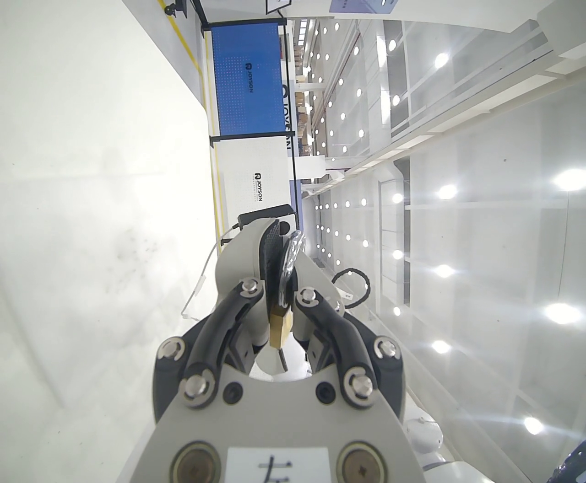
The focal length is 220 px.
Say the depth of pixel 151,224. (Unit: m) Roughly 0.335 m
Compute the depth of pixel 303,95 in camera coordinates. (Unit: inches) Roughly 291.7 in
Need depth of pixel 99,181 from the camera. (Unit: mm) Roughly 234 mm
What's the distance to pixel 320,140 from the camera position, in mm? Roughly 7967 mm
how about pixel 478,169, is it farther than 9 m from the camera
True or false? False
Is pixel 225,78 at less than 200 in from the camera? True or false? True
